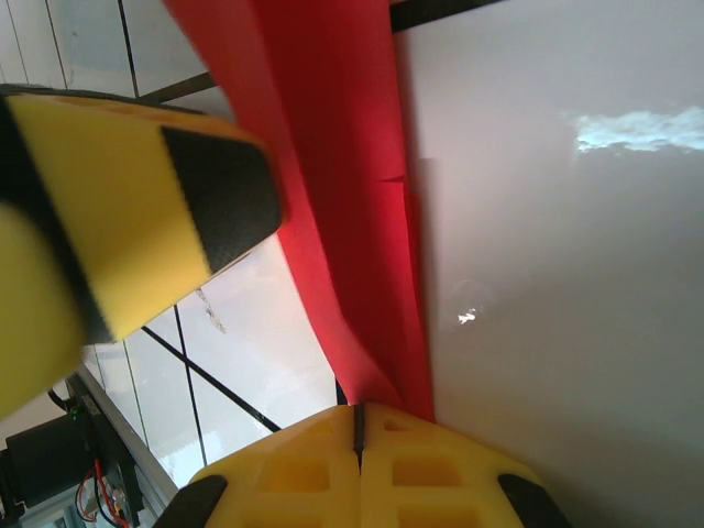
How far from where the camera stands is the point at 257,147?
0.250 ft

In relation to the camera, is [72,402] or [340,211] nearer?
[340,211]

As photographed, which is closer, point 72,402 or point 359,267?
point 359,267

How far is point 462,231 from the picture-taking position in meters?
0.07

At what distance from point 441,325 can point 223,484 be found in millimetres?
42

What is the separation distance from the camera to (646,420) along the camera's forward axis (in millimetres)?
54

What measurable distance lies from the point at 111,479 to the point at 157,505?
0.309 ft

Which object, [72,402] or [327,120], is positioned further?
[72,402]

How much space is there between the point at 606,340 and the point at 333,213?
0.150 ft

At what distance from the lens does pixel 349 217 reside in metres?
0.08

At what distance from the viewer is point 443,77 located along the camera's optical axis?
0.208 ft

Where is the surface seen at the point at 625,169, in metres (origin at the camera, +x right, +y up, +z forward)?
(0.031, 0.011, 0.049)

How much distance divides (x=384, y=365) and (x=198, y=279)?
0.124 feet

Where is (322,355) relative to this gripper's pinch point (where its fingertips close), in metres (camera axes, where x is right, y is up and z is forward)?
(-0.009, 0.014, 0.011)

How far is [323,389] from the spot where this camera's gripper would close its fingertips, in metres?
0.02

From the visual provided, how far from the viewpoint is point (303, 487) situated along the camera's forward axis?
0.240ft

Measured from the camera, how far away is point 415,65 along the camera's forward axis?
0.07 meters

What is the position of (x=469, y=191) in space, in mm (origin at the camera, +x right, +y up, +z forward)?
(18, 11, 65)

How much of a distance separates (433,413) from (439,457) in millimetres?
12

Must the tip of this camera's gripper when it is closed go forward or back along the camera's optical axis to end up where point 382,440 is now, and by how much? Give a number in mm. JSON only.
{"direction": "back", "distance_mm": 20}

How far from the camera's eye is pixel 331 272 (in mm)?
81

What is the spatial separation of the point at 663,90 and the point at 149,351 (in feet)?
0.75

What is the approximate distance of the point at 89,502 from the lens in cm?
37.6

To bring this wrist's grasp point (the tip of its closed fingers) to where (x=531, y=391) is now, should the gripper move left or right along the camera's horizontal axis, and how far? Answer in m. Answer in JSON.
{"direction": "right", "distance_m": 0.025}

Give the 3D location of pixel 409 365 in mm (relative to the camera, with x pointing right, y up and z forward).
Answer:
(11, -18, 80)
